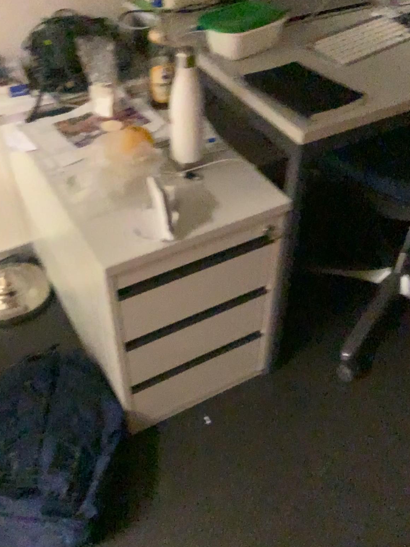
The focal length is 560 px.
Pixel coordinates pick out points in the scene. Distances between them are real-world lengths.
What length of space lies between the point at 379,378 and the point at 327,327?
0.22m

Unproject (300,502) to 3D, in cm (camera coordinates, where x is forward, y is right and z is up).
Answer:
(134, 23, -54)

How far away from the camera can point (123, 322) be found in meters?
1.17

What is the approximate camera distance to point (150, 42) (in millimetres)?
1523

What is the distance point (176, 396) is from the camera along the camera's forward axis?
1.44m

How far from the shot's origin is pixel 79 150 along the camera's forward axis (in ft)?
4.25

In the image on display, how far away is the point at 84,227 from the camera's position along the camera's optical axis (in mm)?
1109

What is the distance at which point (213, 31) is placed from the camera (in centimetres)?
135

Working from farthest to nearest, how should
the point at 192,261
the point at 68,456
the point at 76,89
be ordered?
the point at 76,89
the point at 68,456
the point at 192,261

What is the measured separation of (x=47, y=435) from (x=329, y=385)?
769mm

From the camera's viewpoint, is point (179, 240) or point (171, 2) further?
point (171, 2)

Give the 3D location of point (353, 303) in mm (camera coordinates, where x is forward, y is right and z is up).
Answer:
(1806, 472, -96)

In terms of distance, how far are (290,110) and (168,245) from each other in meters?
0.37

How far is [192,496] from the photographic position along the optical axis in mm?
1347

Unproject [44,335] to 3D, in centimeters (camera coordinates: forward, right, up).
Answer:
(171, -49, -19)

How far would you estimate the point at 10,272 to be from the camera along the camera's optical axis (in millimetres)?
1845

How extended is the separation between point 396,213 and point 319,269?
31 centimetres

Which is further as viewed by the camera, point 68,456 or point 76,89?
point 76,89

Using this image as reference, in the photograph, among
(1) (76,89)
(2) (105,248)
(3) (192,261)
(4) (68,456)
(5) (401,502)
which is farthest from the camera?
(1) (76,89)

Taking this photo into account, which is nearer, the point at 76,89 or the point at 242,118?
the point at 76,89

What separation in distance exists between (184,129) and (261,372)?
0.71m

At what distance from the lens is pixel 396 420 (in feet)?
4.91

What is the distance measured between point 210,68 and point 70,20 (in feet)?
1.70
